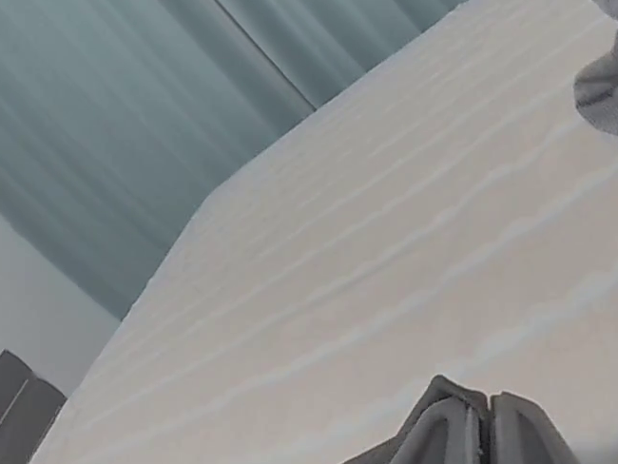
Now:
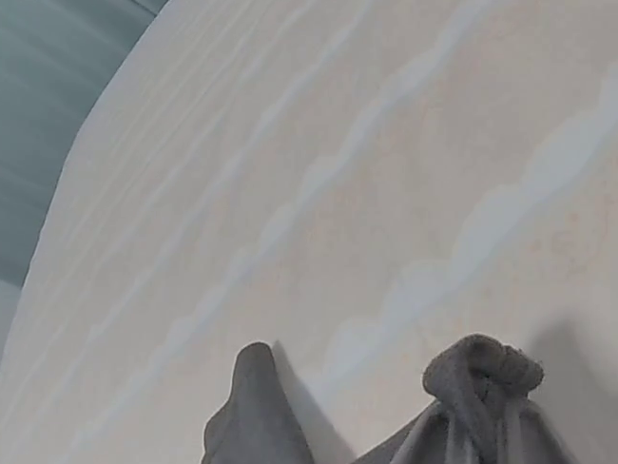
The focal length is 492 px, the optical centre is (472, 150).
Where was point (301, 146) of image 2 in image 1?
[555, 406]
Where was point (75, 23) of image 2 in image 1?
[232, 93]
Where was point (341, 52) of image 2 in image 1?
[603, 310]
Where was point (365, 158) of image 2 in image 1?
out of view
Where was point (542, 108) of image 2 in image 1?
out of view
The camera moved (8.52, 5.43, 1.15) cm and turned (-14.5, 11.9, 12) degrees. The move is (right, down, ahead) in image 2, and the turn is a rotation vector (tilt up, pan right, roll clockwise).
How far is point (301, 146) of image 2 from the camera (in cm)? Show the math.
Same point in image 1: (555, 406)
Lens distortion: too large to triangulate
Estimated depth ≈ 21.3 cm
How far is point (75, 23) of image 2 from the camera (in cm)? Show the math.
Same point in image 1: (232, 93)
Lens distortion: too large to triangulate
Estimated depth ≈ 121.1 cm
